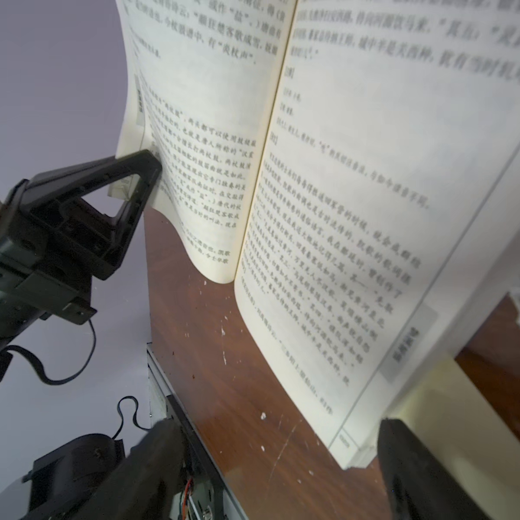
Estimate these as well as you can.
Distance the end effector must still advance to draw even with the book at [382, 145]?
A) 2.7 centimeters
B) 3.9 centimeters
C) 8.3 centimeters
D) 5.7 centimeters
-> B
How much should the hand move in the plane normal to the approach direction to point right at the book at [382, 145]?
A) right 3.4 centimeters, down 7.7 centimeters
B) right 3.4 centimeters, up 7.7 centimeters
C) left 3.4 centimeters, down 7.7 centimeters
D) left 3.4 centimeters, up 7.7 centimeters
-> B
